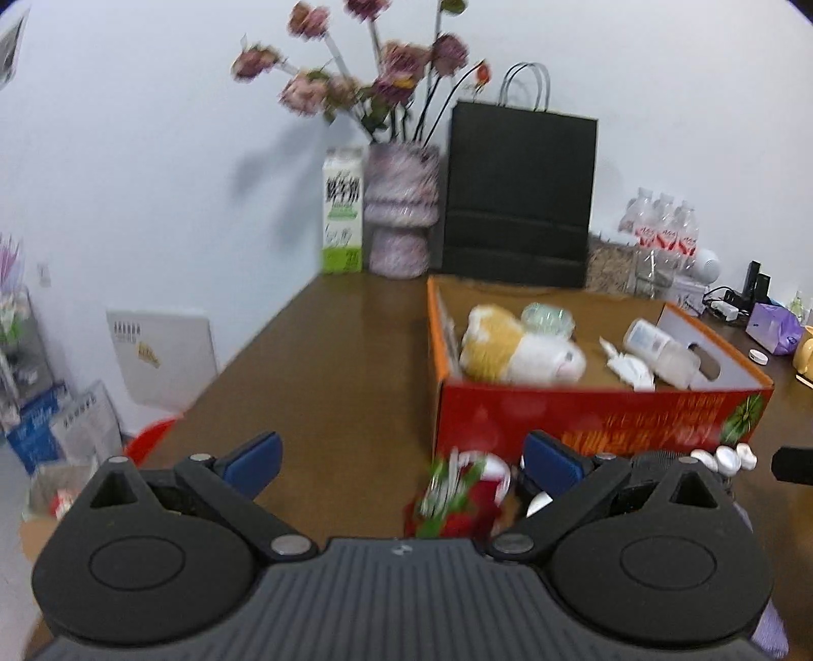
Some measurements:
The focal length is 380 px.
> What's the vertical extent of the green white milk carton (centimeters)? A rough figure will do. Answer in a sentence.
The green white milk carton stands 22 cm high.
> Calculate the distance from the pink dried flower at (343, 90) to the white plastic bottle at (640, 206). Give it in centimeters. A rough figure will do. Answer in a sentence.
The white plastic bottle at (640, 206) lies at a distance from the pink dried flower at (343, 90) of about 61 cm.
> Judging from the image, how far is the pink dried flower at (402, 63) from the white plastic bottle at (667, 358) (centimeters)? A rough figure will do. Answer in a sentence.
The direct distance between the pink dried flower at (402, 63) and the white plastic bottle at (667, 358) works out to 51 cm.
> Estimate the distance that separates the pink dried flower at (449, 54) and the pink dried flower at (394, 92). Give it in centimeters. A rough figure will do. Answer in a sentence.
The straight-line distance between the pink dried flower at (449, 54) and the pink dried flower at (394, 92) is 11 cm.
